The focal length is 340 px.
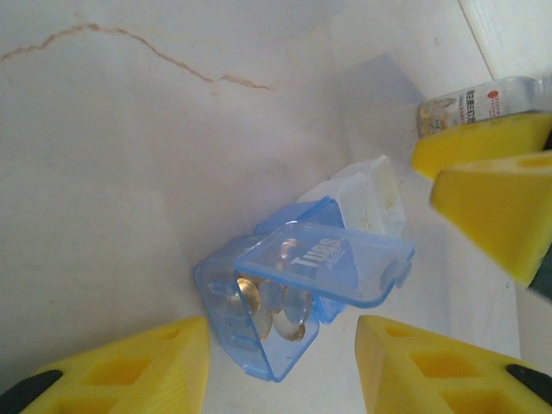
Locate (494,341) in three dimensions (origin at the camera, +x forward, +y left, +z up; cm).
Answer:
(43.2, -28.1, -17.5)

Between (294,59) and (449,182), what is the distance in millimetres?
86

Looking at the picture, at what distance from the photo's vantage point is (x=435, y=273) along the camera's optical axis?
0.896 feet

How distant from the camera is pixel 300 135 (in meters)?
0.151

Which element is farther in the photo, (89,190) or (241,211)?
(241,211)

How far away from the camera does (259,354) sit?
96mm

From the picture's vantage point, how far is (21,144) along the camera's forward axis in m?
0.073

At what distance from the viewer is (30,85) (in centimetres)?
7.5

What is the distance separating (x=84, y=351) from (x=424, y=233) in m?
0.244

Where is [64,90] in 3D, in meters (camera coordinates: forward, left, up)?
(0.080, 0.051, 0.028)

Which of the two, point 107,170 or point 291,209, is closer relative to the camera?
point 107,170

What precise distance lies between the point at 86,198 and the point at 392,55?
23.2 cm

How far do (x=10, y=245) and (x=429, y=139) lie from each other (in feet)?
0.563

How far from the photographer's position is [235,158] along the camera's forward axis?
0.394 feet

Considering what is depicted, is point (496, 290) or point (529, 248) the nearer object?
point (529, 248)

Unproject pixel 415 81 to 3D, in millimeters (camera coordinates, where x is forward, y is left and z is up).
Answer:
(277, -114, 103)

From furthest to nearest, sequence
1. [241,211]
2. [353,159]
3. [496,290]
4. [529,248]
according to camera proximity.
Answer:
[496,290] → [353,159] → [241,211] → [529,248]

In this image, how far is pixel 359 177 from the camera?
14.1 centimetres

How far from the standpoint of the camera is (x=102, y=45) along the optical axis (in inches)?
3.47

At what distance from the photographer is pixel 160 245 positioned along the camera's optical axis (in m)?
0.096

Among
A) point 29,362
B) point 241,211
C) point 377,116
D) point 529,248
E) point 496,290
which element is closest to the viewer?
point 29,362

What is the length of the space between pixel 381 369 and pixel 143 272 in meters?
0.064

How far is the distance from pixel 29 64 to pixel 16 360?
6.4 centimetres
